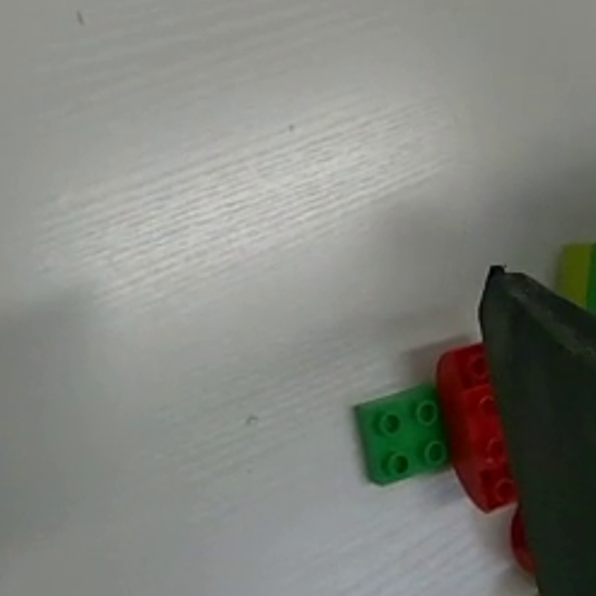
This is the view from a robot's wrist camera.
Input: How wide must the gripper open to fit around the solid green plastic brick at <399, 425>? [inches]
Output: My estimate is 1.3 inches.
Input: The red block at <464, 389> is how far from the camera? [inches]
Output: Roughly 14.2 inches from the viewpoint.
